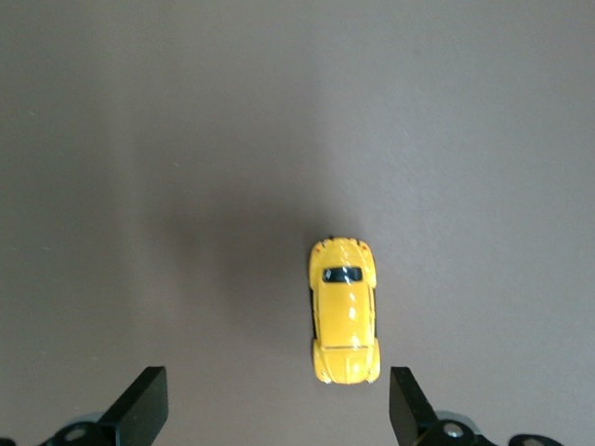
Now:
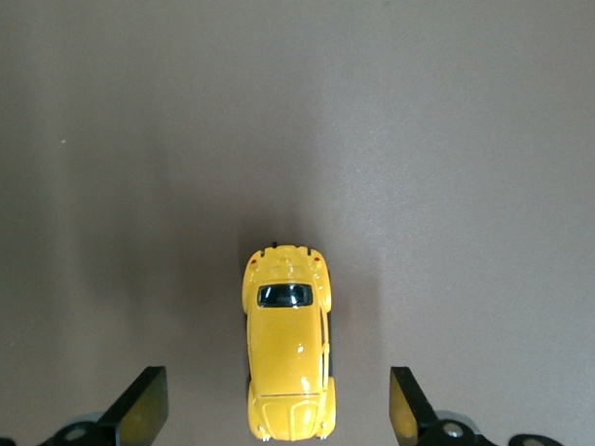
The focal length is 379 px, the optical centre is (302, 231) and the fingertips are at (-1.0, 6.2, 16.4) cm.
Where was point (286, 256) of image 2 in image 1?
[341, 246]
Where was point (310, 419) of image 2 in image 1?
[360, 368]
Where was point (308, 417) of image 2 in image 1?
[358, 367]
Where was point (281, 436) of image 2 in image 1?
[339, 380]
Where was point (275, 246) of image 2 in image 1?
[331, 238]
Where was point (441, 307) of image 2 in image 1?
[461, 285]
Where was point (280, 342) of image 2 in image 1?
[339, 309]
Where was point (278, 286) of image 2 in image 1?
[336, 268]
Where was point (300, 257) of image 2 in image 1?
[352, 247]
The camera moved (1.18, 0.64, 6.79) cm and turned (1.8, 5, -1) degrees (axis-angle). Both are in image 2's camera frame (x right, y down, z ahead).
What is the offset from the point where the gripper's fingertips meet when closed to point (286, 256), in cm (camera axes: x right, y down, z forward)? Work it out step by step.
In image 1: (341, 246)
Lens distortion: small
With the camera's turn undone = (341, 246) rotated by (-1.8, -5, 1) degrees = (307, 258)
Disparity in x = 307 - 286 = 21 px
Pixels from centre = 307 - 302 = 5 px
Depth = (focal length * move right - pixels from centre * move ahead) / disparity = (379 * 1.18 - 5 * 6.79) / 21 = (447.22 - 33.95) / 21 = 413.27 / 21 = 19.7 cm
Right of the camera = (x - centre x) * depth / focal length = (286 - 302) * 19.7 / 379 = -0.8 cm
Down from the camera = (y - centre y) * depth / focal length = (256 - 231) * 19.7 / 379 = 1.3 cm
Offset = (right, down, depth) - fingertips = (-0.8, 1.3, 19.7) - (-1.0, 6.2, 16.4) = (0.2, -4.9, 3.3) cm
Between the fingers? no
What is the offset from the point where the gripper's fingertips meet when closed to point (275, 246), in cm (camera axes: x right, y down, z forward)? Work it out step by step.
In image 1: (331, 238)
Lens distortion: small
With the camera's turn undone = (331, 238) rotated by (-1.8, -5, 1) degrees = (298, 250)
Disparity in x = 298 - 275 = 23 px
Pixels from centre = 298 - 302 = -4 px
Depth = (focal length * move right - pixels from centre * move ahead) / disparity = (379 * 1.18 - (-4) * 6.79) / 23 = (447.22 - (-27.16)) / 23 = 474.38 / 23 = 20.6 cm
Right of the camera = (x - centre x) * depth / focal length = (275 - 302) * 20.6 / 379 = -1.5 cm
Down from the camera = (y - centre y) * depth / focal length = (246 - 231) * 20.6 / 379 = 0.8 cm
Offset = (right, down, depth) - fingertips = (-1.5, 0.8, 20.6) - (-1.0, 6.2, 16.4) = (-0.5, -5.4, 4.2) cm
Between the fingers? no
